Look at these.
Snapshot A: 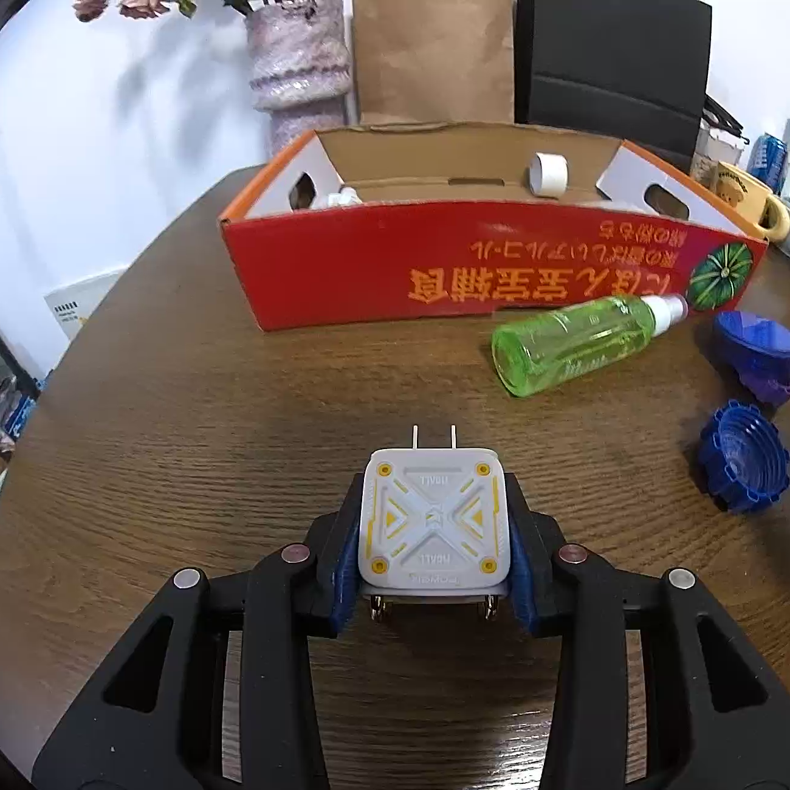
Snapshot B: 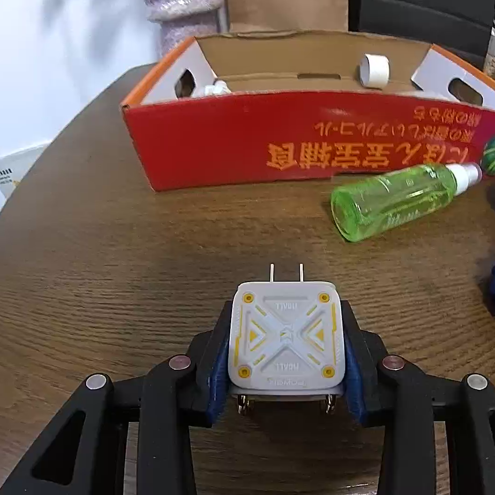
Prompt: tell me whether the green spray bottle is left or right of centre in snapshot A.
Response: right

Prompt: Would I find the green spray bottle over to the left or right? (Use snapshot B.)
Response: right

